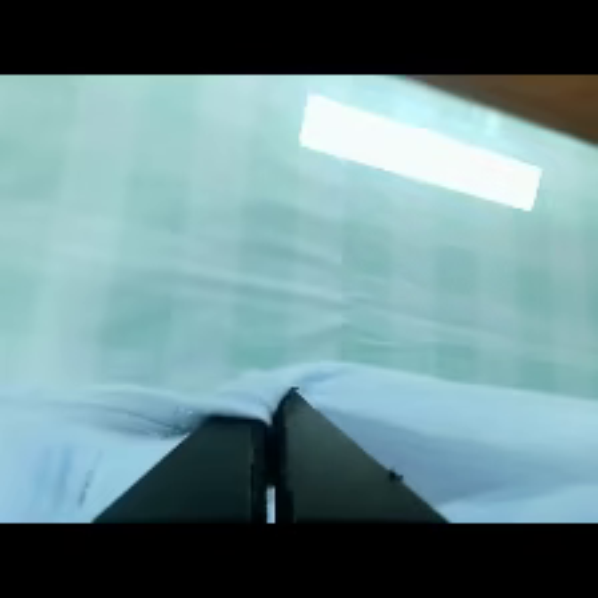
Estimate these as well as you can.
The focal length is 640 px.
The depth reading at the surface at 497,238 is 50.9 cm.
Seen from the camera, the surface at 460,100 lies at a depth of 52.9 cm.
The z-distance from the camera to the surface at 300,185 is 44.5 cm.
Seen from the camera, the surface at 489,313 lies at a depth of 48.6 cm.
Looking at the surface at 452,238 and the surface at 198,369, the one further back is the surface at 452,238.
